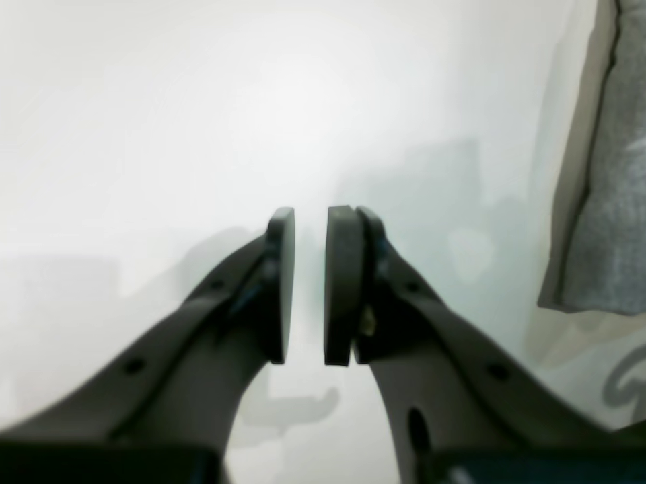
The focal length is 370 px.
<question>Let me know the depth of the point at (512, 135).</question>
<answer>about 20 cm</answer>
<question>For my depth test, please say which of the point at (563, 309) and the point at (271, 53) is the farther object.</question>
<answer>the point at (563, 309)</answer>
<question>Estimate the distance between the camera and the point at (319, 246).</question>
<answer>about 18 cm</answer>
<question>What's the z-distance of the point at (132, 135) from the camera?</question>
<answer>about 15 cm</answer>
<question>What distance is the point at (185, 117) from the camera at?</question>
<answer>about 15 cm</answer>
